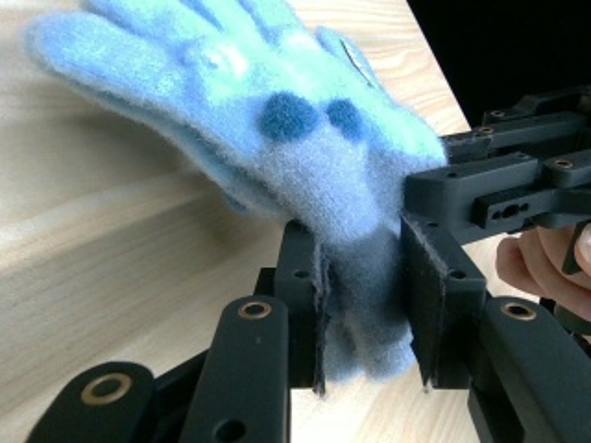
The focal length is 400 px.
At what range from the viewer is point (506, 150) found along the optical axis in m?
0.144

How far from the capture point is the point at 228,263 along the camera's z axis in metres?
0.147

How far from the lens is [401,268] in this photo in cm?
9.5

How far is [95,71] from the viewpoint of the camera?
0.310ft

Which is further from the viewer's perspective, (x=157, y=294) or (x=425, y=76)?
(x=425, y=76)

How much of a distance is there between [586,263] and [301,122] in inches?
4.17

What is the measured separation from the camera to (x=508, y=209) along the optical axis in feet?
0.373

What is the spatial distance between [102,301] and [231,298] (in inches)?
1.66

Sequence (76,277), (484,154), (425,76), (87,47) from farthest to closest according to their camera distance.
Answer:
(425,76) > (484,154) > (76,277) > (87,47)

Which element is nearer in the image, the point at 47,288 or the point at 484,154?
the point at 47,288

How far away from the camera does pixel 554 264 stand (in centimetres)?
16.7

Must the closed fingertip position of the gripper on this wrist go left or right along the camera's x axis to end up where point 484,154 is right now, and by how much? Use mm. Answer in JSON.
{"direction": "right", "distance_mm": 49}

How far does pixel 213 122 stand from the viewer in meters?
0.091

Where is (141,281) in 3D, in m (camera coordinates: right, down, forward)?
(-0.046, 0.018, 0.124)

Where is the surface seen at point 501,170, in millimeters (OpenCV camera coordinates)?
(58, -14, 109)

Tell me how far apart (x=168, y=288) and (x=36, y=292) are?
3.5 cm

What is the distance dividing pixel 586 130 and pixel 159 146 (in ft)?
0.527

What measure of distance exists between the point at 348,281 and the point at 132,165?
0.083m

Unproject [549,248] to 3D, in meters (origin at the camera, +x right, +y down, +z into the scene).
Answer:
(0.109, 0.012, 0.163)

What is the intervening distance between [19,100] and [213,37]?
0.060m

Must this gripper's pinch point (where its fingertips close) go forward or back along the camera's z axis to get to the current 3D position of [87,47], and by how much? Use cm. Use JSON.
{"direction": "back", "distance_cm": 2.0}

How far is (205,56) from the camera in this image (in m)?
0.101

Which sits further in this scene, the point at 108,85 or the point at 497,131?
the point at 497,131

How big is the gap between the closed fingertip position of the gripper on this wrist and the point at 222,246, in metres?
0.057

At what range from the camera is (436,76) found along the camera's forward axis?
37.7cm

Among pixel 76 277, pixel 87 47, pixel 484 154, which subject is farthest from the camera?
pixel 484 154

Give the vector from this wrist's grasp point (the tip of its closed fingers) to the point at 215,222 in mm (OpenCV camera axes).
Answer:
(-48, -7, 37)
